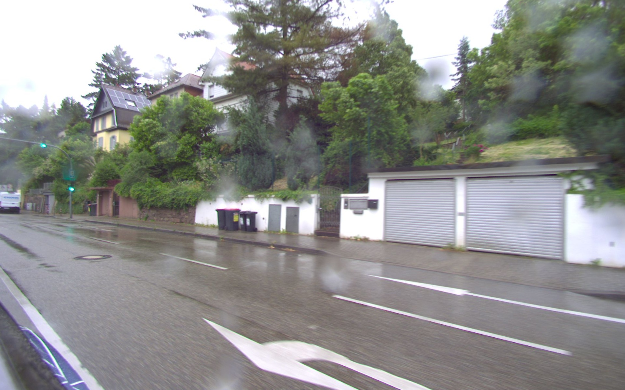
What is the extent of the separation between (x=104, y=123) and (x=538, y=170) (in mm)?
56119

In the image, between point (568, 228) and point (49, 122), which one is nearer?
point (568, 228)

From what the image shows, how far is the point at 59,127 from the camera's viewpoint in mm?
56550

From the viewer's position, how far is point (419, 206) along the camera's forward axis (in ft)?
35.0

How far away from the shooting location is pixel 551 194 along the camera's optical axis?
27.6ft

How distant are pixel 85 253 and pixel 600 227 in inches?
511

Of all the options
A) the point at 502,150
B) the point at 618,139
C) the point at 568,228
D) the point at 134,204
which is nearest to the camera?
the point at 618,139

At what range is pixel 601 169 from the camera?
7.79 m

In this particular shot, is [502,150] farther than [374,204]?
Yes

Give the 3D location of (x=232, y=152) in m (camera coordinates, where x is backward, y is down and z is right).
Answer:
(-22.24, -2.77, -5.17)

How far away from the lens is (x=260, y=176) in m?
15.9

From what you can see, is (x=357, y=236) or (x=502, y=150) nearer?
(x=357, y=236)

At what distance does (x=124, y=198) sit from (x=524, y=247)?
2495 cm

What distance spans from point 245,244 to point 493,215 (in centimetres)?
831

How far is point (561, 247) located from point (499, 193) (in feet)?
6.30

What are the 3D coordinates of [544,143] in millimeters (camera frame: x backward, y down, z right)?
(-16574, -2524, 12078)

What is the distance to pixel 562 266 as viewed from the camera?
8.22 m

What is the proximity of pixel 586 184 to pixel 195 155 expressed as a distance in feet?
78.0

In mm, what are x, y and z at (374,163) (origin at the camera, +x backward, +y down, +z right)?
(-17881, -1609, 3686)

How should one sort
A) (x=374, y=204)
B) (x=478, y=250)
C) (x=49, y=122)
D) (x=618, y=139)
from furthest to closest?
1. (x=49, y=122)
2. (x=374, y=204)
3. (x=478, y=250)
4. (x=618, y=139)

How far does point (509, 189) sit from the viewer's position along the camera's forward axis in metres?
9.01

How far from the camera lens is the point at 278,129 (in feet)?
79.7

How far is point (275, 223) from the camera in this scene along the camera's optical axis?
1468cm
